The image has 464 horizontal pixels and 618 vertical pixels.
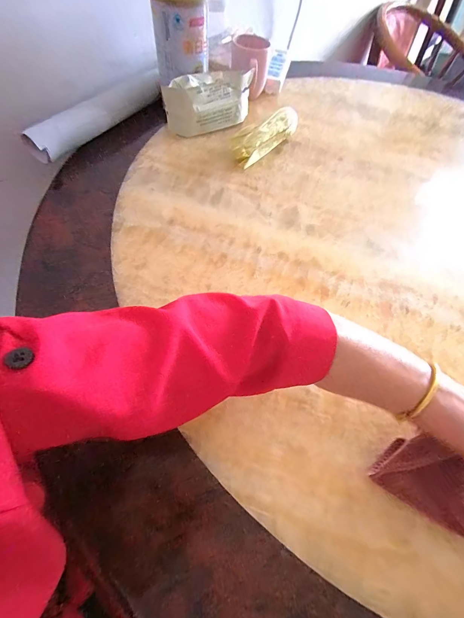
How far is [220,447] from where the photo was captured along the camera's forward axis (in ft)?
0.90

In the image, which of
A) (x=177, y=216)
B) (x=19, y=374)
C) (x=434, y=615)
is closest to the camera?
(x=19, y=374)

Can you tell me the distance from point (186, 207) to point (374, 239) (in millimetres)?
310

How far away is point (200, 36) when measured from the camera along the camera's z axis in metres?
0.48

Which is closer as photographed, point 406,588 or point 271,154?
point 406,588

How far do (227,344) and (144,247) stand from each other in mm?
265

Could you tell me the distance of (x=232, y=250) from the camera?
1.334 feet

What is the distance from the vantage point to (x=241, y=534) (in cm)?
24.2

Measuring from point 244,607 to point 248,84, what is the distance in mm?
776

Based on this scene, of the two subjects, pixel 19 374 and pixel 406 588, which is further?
pixel 406 588

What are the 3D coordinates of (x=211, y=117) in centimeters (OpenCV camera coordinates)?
(-4.0, -37.6, 54.2)

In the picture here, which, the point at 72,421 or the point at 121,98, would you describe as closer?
the point at 72,421

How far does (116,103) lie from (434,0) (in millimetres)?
2434

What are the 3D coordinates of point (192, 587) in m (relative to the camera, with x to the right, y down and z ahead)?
(-0.032, 0.227, 0.225)

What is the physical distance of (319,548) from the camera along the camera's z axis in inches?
9.43

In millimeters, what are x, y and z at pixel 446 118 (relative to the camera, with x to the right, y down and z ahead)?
(545, -483, 700)

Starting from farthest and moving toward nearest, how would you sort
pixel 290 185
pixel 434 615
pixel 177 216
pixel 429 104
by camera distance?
pixel 429 104, pixel 290 185, pixel 177 216, pixel 434 615

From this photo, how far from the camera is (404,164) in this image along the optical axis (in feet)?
1.86

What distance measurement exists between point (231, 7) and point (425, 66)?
5.116ft

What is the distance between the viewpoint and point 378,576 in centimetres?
23.3

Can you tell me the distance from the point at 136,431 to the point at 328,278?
1.066 feet

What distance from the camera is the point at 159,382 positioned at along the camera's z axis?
16.8cm

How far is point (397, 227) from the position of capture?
475mm
